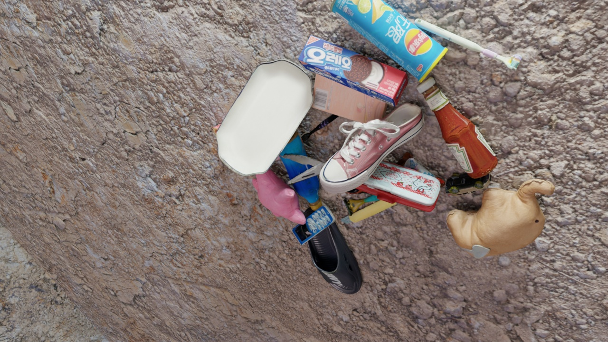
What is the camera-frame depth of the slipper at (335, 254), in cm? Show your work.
Opposite edges: (319, 232), (353, 293)
Real size across the line of sight ≈ 18.1 cm
Size in pixels = √((353 - 319)² + (293 - 232)²) = 70 px
Focal length ≈ 440 px
Distance = focal length · real size / size in pixels = 440 · 18.1 / 70 = 113.8 cm
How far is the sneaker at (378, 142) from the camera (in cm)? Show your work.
Opposite edges: (322, 187), (413, 104)
Real size across the line of sight ≈ 23.3 cm
Size in pixels = √((413 - 322)² + (187 - 104)²) = 123 px
Distance = focal length · real size / size in pixels = 440 · 23.3 / 123 = 83.3 cm
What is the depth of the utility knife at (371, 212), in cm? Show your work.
Opposite edges: (343, 222), (388, 202)
Real size across the line of sight ≈ 11.5 cm
Size in pixels = √((388 - 343)² + (222 - 202)²) = 49 px
Distance = focal length · real size / size in pixels = 440 · 11.5 / 49 = 103.3 cm
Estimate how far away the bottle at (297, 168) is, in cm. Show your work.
Opposite edges: (288, 142), (316, 209)
Real size across the line of sight ≈ 17.2 cm
Size in pixels = √((316 - 288)² + (209 - 142)²) = 73 px
Distance = focal length · real size / size in pixels = 440 · 17.2 / 73 = 103.7 cm
